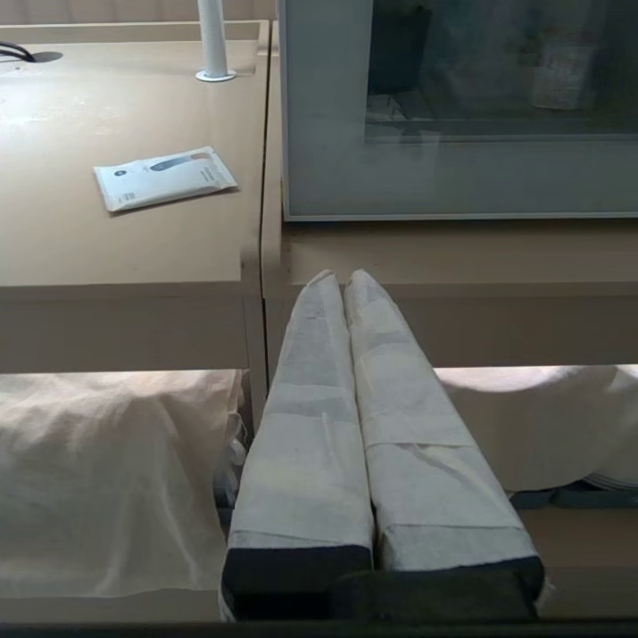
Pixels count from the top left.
Is the cup more than 70 millimeters wide, edge to edge? (yes/no)
Answer: no
Compute the depth of the cup in camera coordinates.
Answer: about 416 millimeters
In the actual world, the cup is how far from the fridge?
Answer: about 92 millimeters
The fridge is how far from the camera?
Answer: about 473 millimeters
